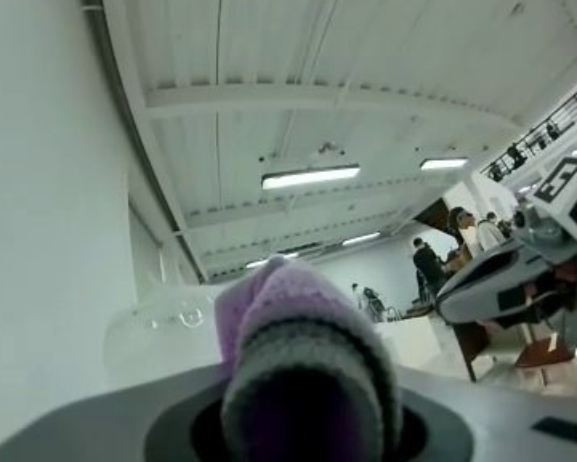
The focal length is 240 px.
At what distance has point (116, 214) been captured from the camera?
45.96 inches

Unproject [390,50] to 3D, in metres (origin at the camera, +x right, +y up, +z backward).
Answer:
(0.829, 1.530, -1.646)

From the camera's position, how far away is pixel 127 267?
1.16 meters

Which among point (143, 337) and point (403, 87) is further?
point (403, 87)

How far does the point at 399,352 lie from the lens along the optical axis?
2.74 m

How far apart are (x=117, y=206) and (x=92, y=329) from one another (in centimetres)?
78.9

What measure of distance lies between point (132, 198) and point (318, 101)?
176.1cm

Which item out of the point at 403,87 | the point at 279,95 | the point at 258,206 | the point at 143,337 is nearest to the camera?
the point at 143,337

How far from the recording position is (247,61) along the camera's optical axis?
4.910 feet

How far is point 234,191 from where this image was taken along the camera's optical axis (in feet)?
9.68

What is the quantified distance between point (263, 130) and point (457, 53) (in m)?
2.10

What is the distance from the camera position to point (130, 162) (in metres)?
1.62

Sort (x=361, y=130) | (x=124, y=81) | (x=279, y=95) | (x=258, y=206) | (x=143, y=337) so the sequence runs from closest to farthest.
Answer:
(x=143, y=337), (x=124, y=81), (x=279, y=95), (x=361, y=130), (x=258, y=206)

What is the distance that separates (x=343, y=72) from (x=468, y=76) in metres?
1.64

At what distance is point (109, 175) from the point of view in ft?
3.78

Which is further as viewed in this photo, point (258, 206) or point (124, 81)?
point (258, 206)

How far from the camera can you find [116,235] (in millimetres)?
1106

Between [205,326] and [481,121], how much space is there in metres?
3.94

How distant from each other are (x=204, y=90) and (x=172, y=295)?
1642 millimetres

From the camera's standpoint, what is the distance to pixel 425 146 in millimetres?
3295

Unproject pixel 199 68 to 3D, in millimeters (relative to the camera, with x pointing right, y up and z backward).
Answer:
(-617, 1101, -1422)

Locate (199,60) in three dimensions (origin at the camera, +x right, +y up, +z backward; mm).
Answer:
(-603, 1128, -1370)
